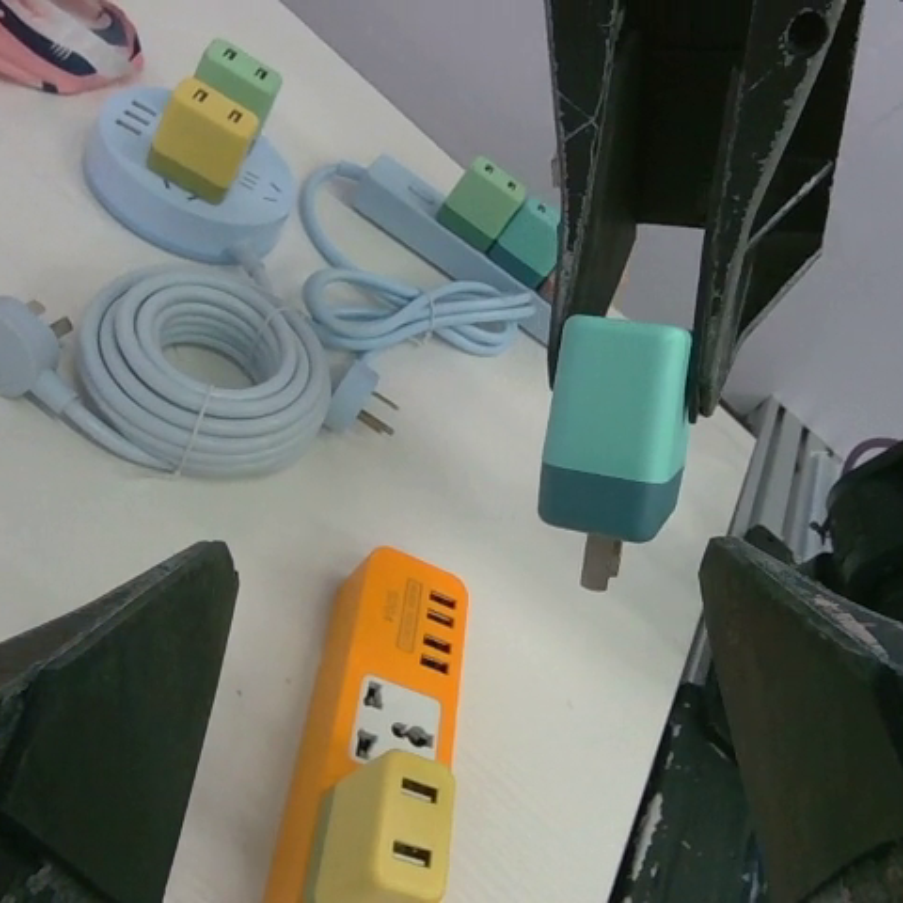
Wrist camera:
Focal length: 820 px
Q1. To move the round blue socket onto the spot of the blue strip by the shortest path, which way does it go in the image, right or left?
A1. Right

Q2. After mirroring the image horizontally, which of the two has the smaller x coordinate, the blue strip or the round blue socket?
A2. The blue strip

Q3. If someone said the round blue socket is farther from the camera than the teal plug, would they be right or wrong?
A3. Right

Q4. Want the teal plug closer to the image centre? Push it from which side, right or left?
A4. Right

